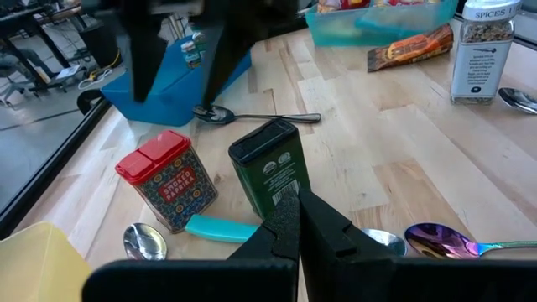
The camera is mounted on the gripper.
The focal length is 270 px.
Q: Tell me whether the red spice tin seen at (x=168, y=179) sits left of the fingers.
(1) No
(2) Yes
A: 2
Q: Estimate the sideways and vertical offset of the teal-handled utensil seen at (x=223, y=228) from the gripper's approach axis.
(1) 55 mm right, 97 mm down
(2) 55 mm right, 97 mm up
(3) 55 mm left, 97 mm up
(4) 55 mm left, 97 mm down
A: 4
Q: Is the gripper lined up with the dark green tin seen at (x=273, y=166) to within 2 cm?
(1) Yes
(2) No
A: 2
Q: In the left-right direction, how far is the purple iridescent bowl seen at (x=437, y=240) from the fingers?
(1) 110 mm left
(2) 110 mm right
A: 2
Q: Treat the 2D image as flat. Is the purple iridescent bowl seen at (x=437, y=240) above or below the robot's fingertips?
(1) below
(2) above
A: 1
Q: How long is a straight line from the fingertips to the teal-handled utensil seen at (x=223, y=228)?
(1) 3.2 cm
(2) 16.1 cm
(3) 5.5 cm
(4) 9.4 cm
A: 2
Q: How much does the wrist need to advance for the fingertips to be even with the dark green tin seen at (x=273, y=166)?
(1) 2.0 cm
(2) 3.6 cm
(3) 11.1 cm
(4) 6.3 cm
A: 3
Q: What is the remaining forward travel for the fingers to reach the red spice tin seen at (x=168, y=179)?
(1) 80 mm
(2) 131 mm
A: 2
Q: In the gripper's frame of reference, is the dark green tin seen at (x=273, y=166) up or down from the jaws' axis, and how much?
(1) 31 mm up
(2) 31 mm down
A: 2
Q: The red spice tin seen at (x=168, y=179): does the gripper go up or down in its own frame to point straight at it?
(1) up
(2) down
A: 2
